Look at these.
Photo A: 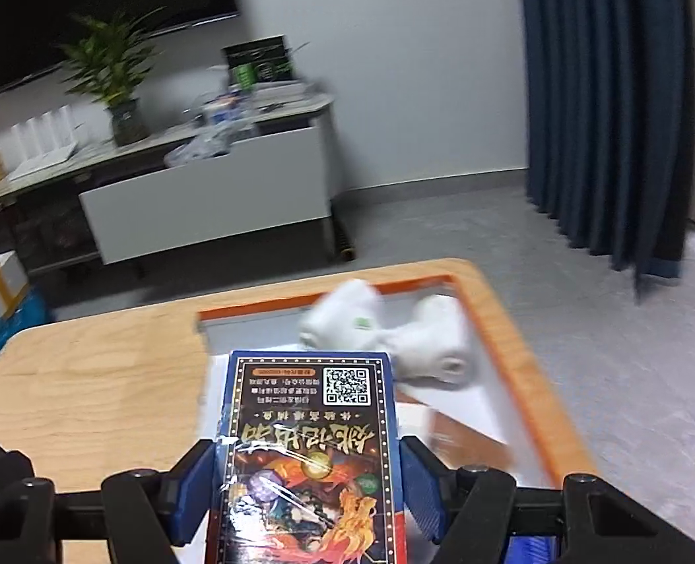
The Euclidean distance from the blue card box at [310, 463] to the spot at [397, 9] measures one hundred sixty-two centimetres.
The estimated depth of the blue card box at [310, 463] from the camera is thirteen centimetres.
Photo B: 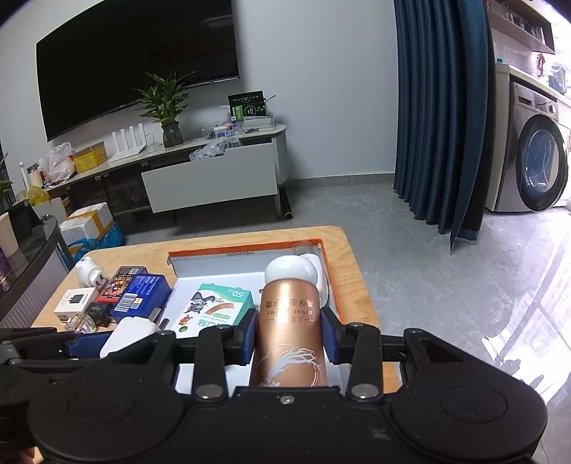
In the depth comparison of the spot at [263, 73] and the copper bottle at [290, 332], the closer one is the copper bottle at [290, 332].
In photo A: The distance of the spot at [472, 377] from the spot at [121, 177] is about one hundred fifteen centimetres.
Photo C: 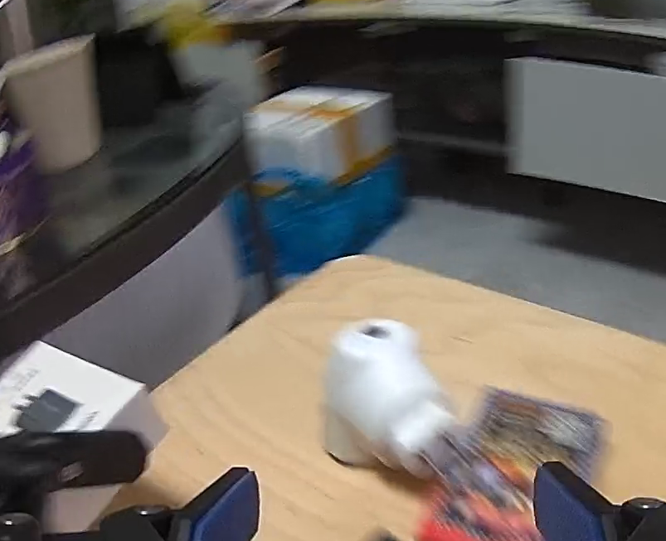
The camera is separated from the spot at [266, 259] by sixty-six centimetres.
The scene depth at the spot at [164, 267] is fifty-four centimetres.
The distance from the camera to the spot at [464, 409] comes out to thirty centimetres.
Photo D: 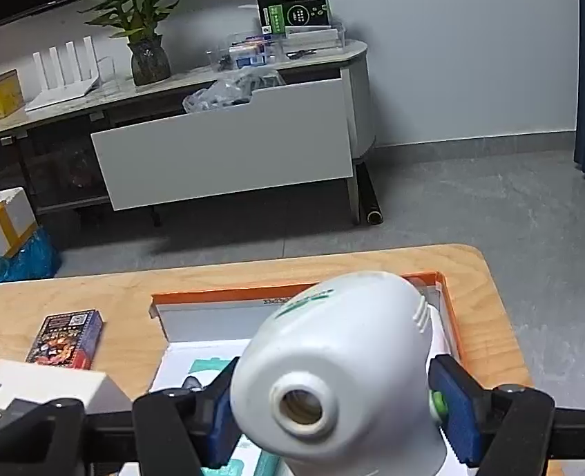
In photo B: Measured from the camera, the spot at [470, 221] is ninety-six centimetres away.
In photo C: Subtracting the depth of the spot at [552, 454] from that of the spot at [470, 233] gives one hundred one centimetres.
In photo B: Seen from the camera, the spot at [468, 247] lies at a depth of one hundred three centimetres.
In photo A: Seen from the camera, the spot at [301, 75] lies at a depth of one hundred fifty-one centimetres.
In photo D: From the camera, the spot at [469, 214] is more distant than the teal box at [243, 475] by one hundred eight centimetres.
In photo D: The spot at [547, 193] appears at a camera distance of one hundred thirty-seven centimetres.
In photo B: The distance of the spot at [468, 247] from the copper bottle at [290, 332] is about one hundred twenty-four centimetres.
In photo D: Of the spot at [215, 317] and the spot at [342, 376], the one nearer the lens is the spot at [342, 376].
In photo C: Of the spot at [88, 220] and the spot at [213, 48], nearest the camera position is the spot at [88, 220].
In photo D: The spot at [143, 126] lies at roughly one hundred fifteen centimetres from the camera.
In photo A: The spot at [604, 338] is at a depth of one hundred centimetres.
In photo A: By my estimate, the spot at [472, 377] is thirty-seven centimetres from the camera.
